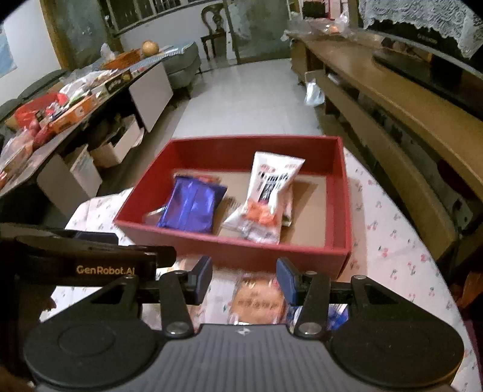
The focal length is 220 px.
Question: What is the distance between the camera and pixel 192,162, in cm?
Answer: I'd say 39.1 cm.

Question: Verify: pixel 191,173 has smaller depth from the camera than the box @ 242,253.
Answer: no

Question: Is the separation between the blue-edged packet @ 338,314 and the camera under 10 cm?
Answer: no

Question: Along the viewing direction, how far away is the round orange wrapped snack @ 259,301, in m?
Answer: I'd say 0.209 m.

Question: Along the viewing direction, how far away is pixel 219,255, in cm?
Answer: 24.1 cm or so.

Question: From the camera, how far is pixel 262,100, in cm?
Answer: It's 125.3 cm away.

